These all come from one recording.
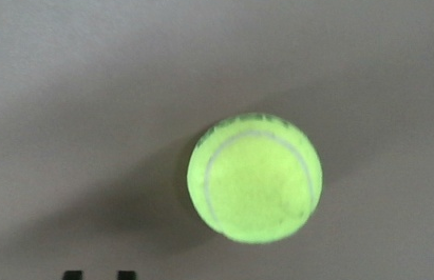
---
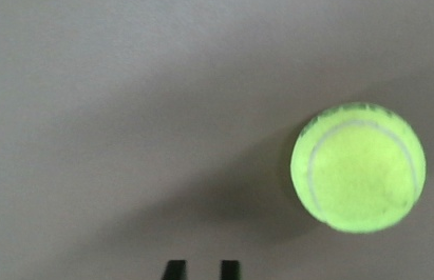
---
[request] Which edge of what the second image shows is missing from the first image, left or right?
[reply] left
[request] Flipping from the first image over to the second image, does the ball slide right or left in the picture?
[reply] right
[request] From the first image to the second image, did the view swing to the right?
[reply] no
